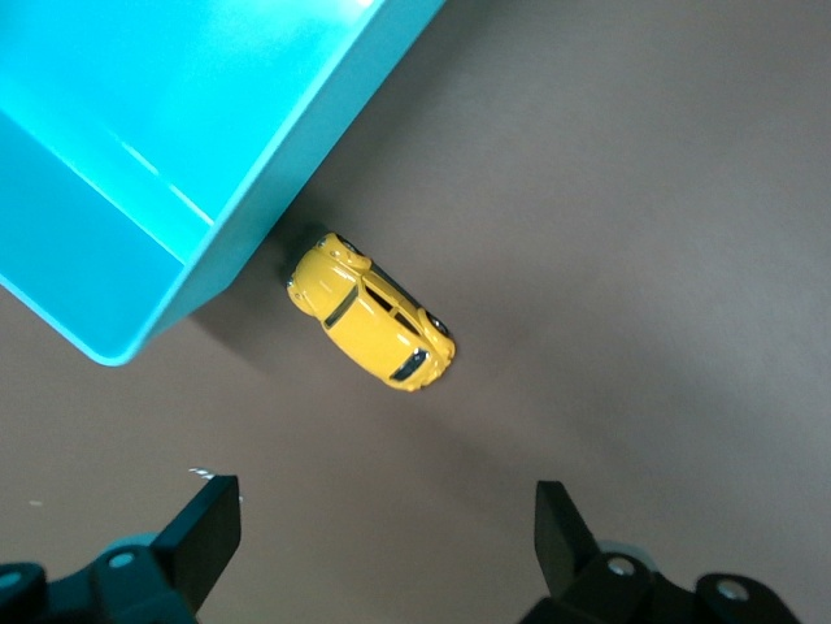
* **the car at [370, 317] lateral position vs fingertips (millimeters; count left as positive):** +17
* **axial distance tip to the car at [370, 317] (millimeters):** 119
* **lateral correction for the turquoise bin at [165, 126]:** left
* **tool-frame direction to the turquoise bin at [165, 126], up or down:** up
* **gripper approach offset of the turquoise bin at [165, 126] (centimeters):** 14
